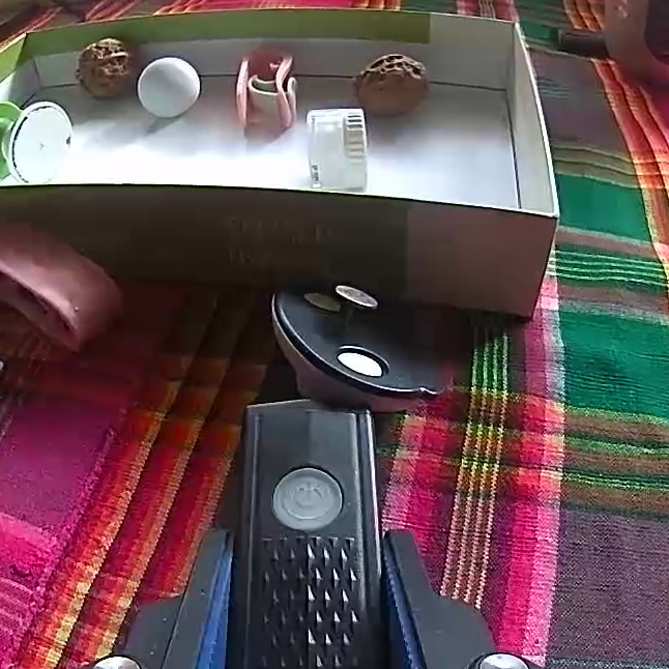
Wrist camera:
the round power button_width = 1.3 centimetres
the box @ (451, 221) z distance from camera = 15.0 centimetres
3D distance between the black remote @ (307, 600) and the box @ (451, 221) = 9.7 centimetres
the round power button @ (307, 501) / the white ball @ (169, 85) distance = 20.2 centimetres
